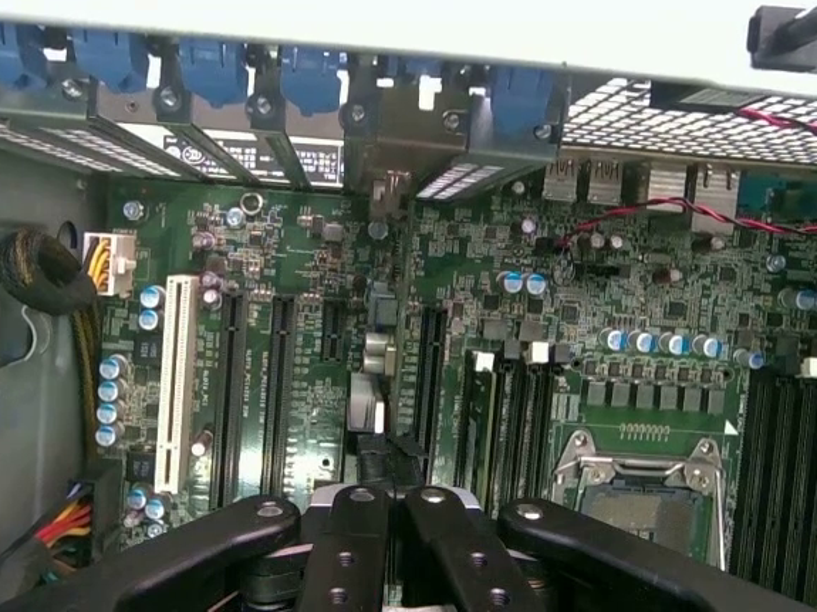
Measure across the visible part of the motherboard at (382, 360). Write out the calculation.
Real size ≈ 27.4 cm
Edge pixels: (104, 349), (751, 375)
Apparent size = sqrt((751 - 104)^2 + (375 - 349)^2) = 648 px
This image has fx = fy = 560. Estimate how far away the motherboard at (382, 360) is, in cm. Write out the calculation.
Distance from the camera = focal length * real size / apparent size = 560 * 27.4 / 648 = 23.7 cm
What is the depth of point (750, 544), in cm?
24.1
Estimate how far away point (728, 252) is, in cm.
23.7
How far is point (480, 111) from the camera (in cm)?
12.0
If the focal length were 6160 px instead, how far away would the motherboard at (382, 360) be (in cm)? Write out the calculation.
Distance from the camera = focal length * real size / apparent size = 6160 * 27.4 / 648 = 260.5 cm
